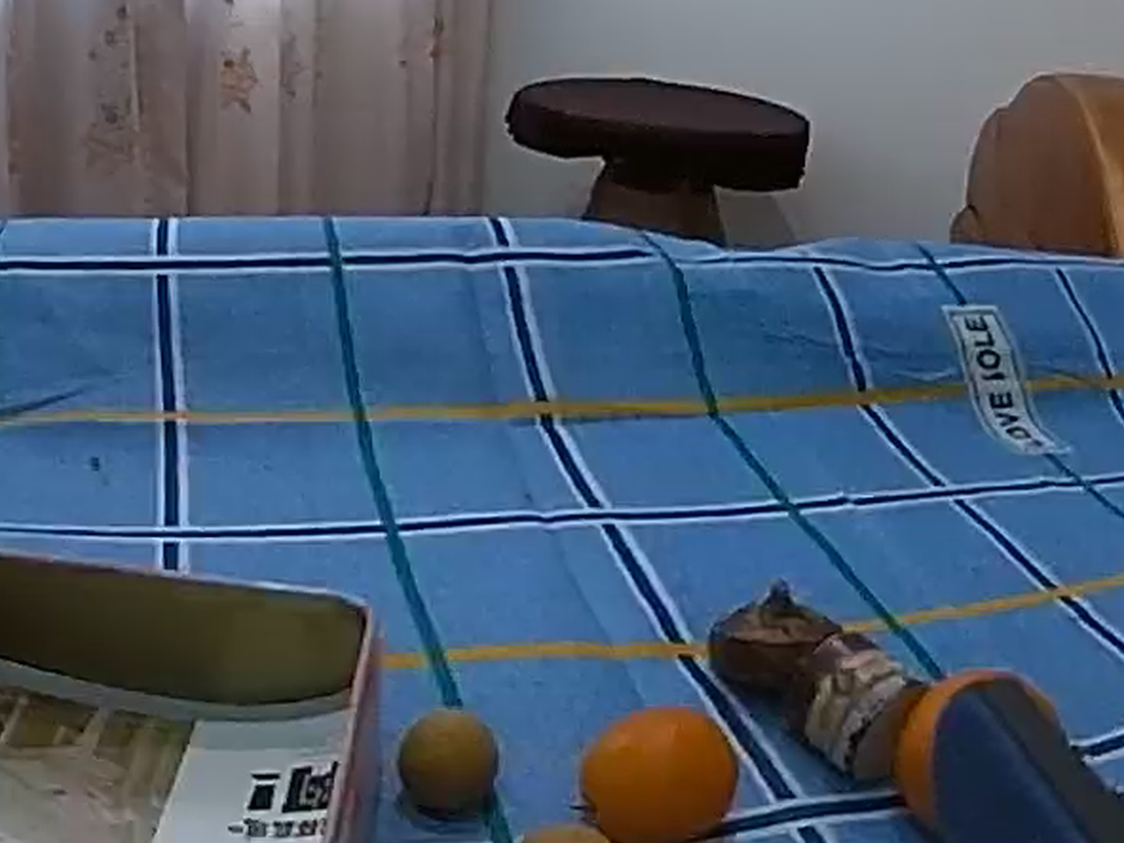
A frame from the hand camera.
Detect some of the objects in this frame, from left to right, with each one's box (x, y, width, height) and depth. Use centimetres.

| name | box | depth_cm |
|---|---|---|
| small brown-green fruit | [397, 708, 102, 108] | 27.8 |
| dark round stool | [507, 78, 304, 165] | 214.7 |
| beige cylindrical food piece | [799, 634, 126, 148] | 28.7 |

